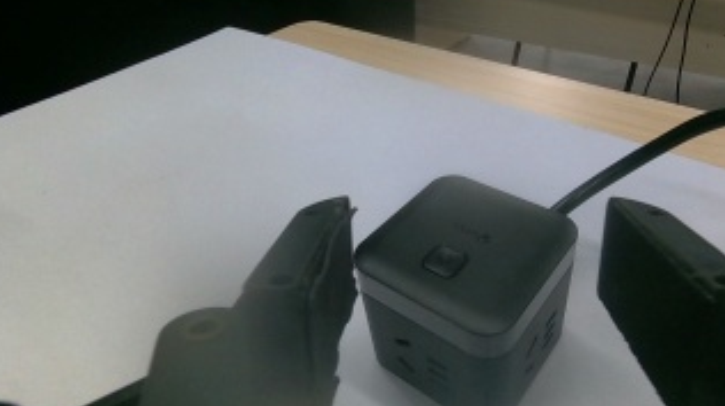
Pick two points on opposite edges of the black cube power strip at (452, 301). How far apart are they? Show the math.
Physical size ≈ 8.0 cm
Endpoints: (402, 380), (520, 197)
Size in pixels = √((520 - 402)² + (380 - 197)²) = 218 px
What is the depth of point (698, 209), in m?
0.254
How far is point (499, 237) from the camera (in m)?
0.165
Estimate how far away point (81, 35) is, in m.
0.589
